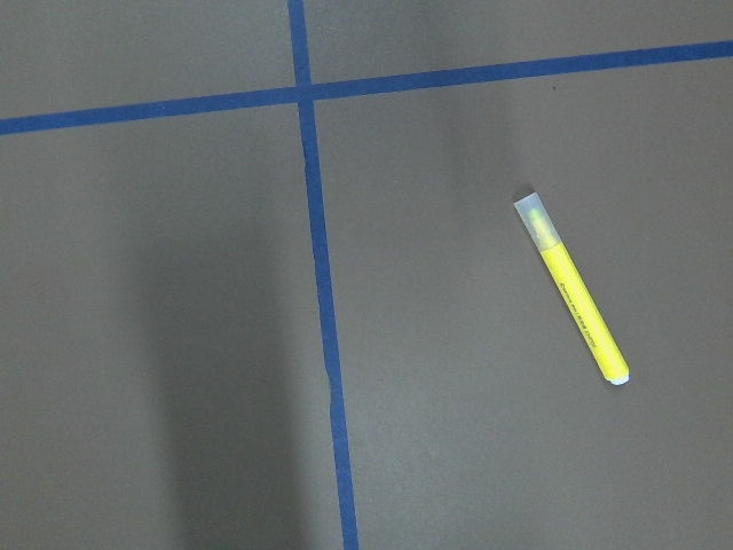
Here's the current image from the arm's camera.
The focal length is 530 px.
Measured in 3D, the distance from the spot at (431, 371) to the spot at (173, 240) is nineteen centimetres.
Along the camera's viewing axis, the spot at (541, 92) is thirty-four centimetres out.
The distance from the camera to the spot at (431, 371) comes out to thirty-five centimetres.
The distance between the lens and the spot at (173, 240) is thirty-six centimetres.
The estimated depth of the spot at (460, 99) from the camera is thirty-five centimetres.
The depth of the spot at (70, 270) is thirty-six centimetres.
